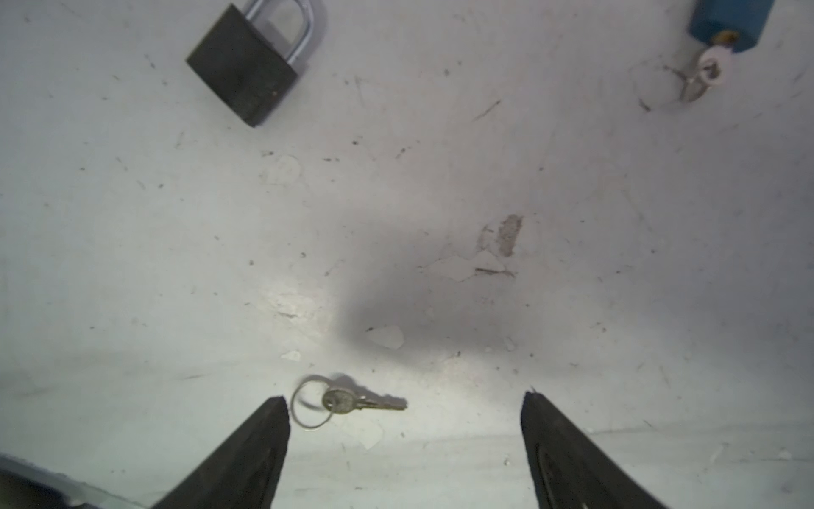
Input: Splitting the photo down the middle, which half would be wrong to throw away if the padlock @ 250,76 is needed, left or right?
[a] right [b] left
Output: b
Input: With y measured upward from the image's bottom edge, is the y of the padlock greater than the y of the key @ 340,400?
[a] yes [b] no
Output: a
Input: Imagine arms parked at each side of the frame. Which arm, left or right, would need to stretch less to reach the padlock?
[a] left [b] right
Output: a
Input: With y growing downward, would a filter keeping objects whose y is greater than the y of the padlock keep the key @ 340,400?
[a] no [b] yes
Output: b
